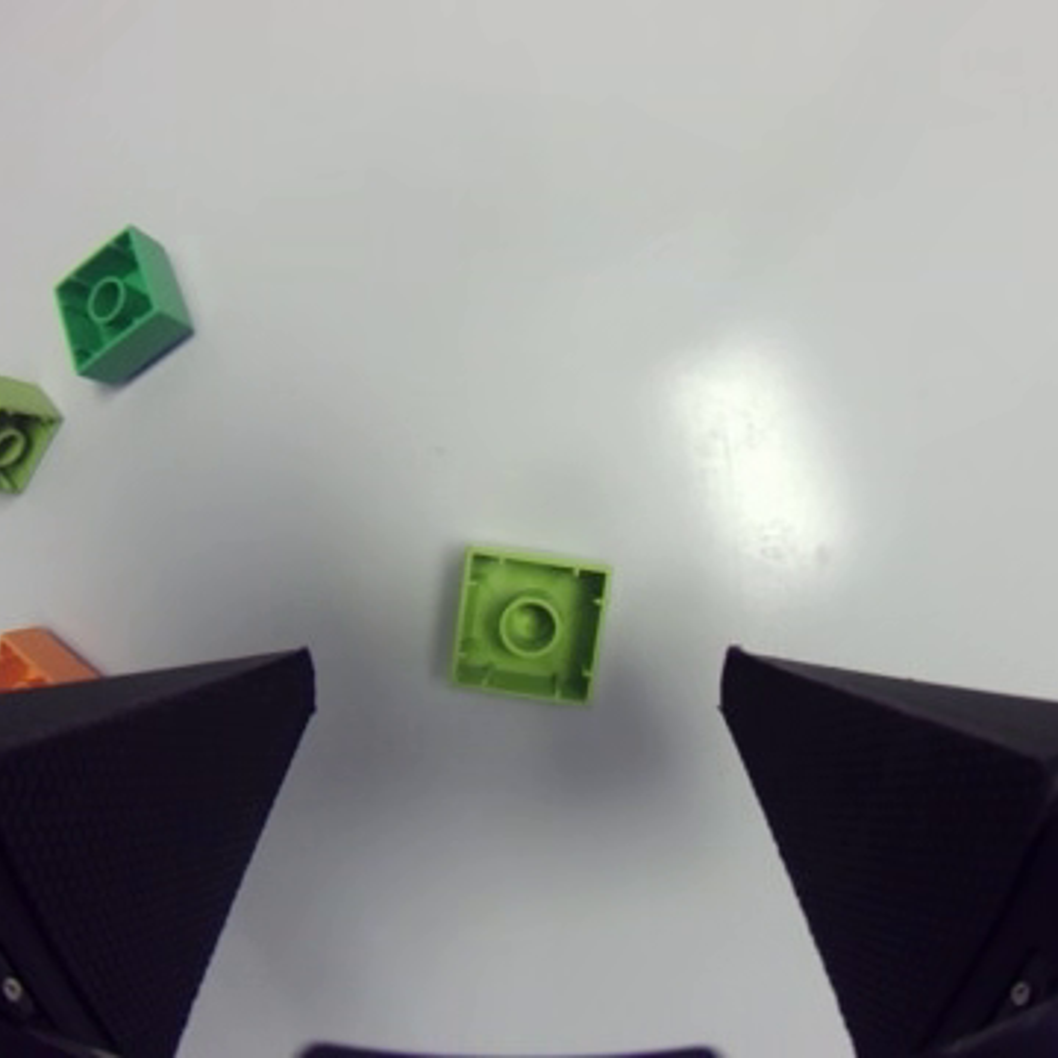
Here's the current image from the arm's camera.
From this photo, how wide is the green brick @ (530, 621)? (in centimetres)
3.3

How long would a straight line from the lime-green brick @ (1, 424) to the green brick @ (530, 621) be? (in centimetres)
16.7

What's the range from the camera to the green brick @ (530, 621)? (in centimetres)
14.9

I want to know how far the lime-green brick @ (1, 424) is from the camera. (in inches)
6.1

